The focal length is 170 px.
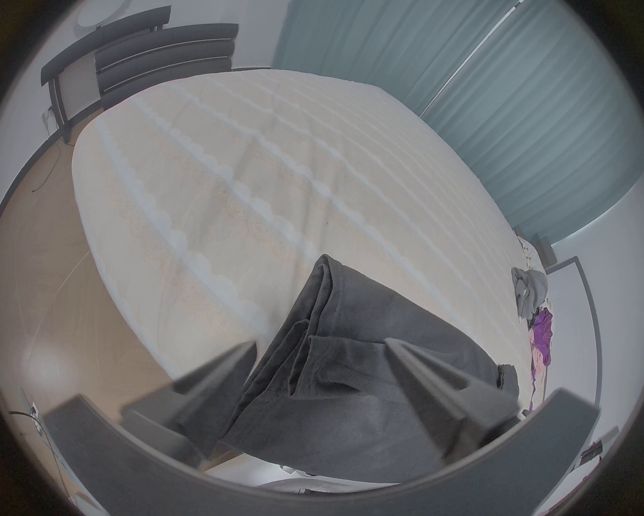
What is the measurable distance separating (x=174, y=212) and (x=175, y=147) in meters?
0.100

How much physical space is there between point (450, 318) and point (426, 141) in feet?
2.230

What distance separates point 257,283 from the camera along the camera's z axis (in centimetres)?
13.4

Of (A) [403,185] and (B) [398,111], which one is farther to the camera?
(B) [398,111]

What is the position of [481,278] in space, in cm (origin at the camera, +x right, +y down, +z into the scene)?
(34.2, 4.3, 28.9)

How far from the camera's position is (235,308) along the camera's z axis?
4.75 inches

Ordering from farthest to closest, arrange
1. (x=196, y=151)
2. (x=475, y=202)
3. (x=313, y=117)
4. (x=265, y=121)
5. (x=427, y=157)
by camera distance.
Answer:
(x=475, y=202), (x=427, y=157), (x=313, y=117), (x=265, y=121), (x=196, y=151)

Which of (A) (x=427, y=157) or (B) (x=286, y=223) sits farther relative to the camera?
(A) (x=427, y=157)

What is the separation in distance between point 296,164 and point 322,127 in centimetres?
13.3

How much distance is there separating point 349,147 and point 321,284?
24.3 centimetres

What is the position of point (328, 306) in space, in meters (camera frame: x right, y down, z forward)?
(0.006, 0.040, 0.141)

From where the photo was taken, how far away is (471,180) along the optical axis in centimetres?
64.1

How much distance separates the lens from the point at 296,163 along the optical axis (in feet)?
0.656

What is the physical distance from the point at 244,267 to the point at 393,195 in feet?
0.790

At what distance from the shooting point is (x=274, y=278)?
0.140 meters

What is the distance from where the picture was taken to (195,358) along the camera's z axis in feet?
0.322

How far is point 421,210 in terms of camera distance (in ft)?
0.896

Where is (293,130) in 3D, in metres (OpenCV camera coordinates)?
(-0.042, -0.194, 0.228)

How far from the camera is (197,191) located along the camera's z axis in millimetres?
139

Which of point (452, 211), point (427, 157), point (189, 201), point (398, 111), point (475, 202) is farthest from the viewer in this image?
point (398, 111)

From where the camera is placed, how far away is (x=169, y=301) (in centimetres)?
10.3

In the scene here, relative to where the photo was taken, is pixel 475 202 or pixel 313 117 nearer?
pixel 313 117

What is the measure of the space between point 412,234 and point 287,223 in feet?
0.592
